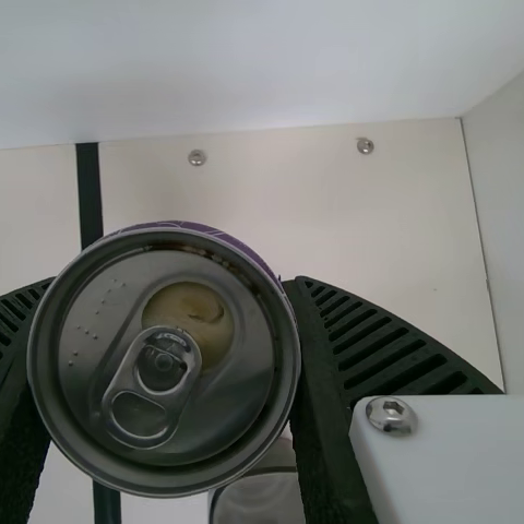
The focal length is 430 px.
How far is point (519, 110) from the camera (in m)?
0.296
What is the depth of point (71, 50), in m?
0.233
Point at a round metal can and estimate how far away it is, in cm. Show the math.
Position in the image: (163, 362)
Edges: (127, 228), (202, 490)
Apparent span = √((202 - 127)² + (490 - 228)²) = 273 px
Physical span ≈ 5.3 cm
Depth = focal length · physical span / apparent span = 430 · 5.3 / 273 = 8.3 cm
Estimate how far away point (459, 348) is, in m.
0.331
